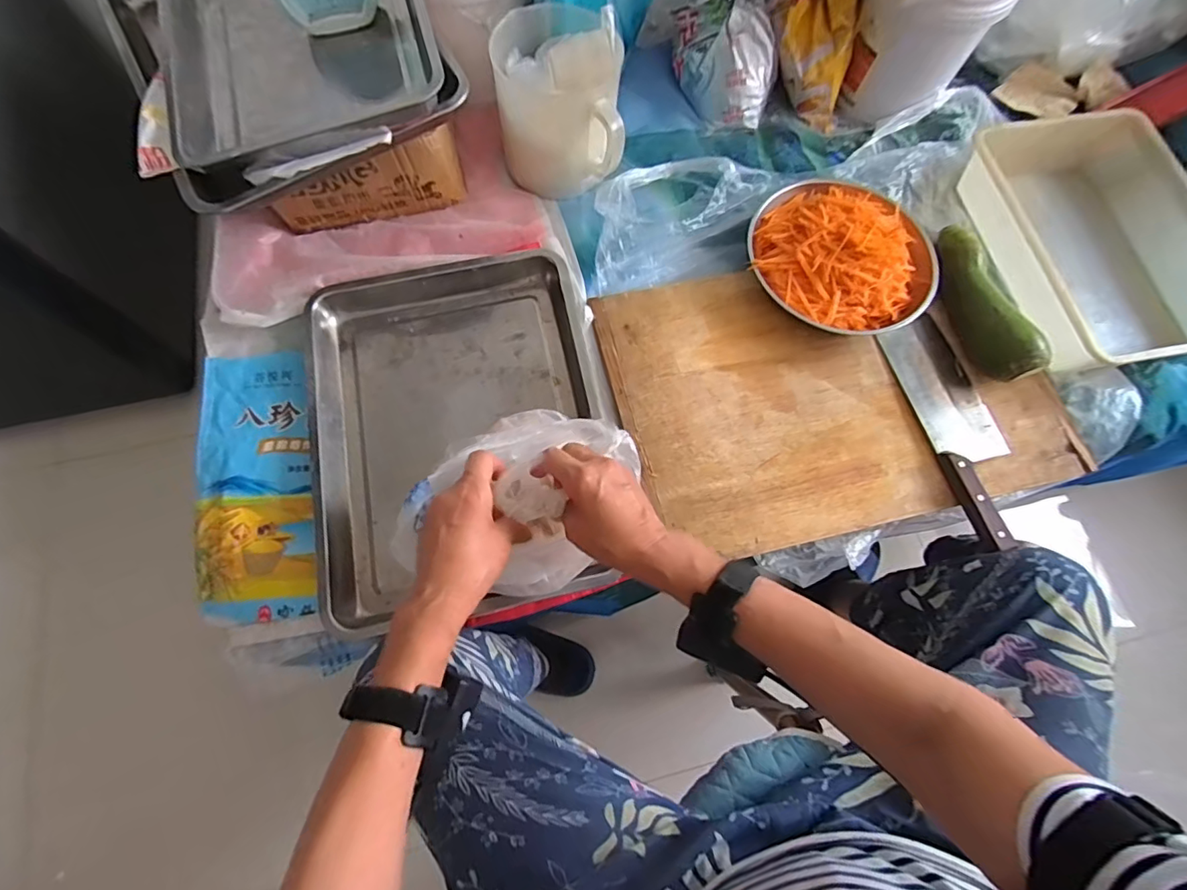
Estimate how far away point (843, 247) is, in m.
0.663
